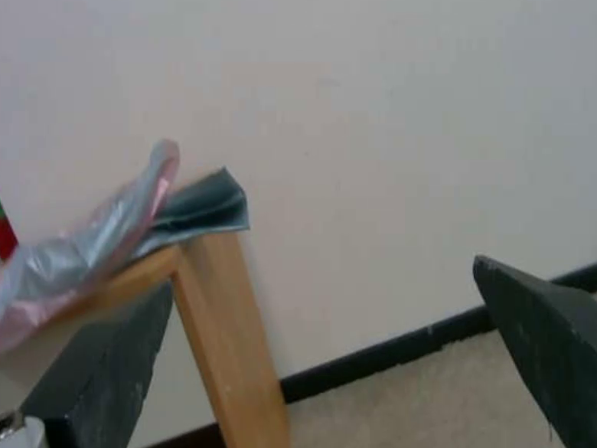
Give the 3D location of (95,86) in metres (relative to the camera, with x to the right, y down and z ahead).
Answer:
(-0.358, -0.181, 0.660)

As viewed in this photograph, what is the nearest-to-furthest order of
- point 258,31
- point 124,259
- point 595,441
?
point 595,441, point 124,259, point 258,31

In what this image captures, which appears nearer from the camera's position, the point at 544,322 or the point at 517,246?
the point at 544,322

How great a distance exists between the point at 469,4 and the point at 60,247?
2.242 ft

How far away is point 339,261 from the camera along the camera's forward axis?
2.560 feet

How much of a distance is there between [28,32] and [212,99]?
0.314m

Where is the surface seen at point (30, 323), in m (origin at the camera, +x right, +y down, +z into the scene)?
(-0.243, 0.068, 0.333)

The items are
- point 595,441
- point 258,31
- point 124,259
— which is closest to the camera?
point 595,441

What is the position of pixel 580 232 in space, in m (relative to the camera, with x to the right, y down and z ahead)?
(0.605, 0.014, 0.796)

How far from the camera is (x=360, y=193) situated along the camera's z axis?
743mm

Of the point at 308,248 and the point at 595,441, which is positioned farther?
the point at 308,248

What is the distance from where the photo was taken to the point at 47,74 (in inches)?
25.59

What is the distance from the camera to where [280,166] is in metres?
0.719

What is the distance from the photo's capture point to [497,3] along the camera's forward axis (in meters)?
0.665

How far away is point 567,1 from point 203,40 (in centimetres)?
64.5

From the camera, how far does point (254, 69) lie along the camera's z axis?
0.670 metres

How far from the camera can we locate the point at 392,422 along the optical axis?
0.749 meters

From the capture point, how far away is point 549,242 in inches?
31.46

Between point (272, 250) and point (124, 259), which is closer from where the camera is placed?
point (124, 259)

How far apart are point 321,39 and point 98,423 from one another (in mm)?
649

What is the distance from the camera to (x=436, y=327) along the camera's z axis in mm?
846

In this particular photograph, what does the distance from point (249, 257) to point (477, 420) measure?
49.7 centimetres

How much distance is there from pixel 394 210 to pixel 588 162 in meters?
0.398
